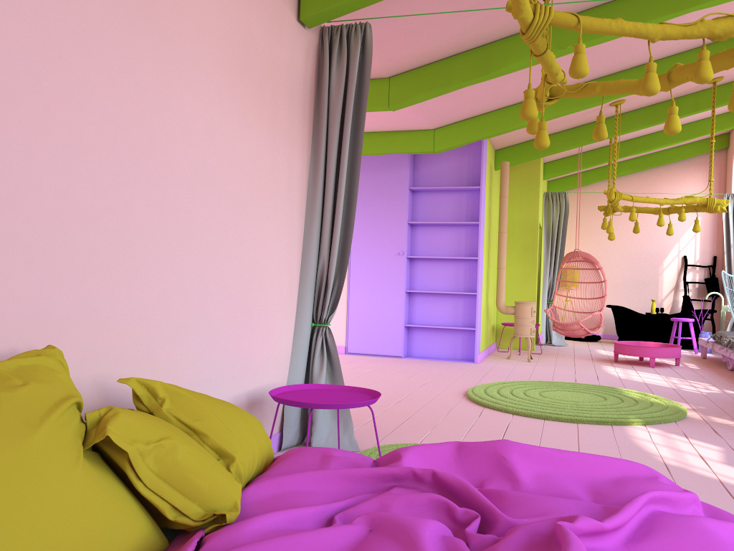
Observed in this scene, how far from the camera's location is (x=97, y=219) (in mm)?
2352

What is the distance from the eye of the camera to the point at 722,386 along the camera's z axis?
7141 millimetres

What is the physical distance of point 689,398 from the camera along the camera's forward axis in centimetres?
626

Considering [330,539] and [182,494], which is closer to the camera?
[330,539]

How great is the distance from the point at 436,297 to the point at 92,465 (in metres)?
7.37

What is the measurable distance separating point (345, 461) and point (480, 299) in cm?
650

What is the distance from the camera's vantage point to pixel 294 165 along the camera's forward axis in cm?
399

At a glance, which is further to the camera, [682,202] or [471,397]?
[682,202]

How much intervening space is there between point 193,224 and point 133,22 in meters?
0.88

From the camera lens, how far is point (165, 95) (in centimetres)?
272

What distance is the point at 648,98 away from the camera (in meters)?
8.54

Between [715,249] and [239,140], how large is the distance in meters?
11.8

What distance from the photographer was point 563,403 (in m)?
5.50

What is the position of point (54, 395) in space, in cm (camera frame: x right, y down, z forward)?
(-84, 30, 171)

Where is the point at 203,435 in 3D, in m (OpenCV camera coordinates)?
(-0.56, 0.52, 2.17)

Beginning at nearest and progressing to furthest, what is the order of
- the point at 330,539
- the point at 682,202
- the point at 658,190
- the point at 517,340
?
the point at 330,539 → the point at 682,202 → the point at 517,340 → the point at 658,190

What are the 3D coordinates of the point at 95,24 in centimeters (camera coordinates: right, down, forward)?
(-99, -94, 231)

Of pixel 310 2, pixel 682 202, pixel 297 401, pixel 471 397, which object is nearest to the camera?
pixel 297 401

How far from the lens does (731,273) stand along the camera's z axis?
423 inches

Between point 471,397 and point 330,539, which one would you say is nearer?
point 330,539

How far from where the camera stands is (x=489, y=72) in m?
5.59

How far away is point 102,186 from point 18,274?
0.49 m

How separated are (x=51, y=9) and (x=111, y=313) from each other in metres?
1.08
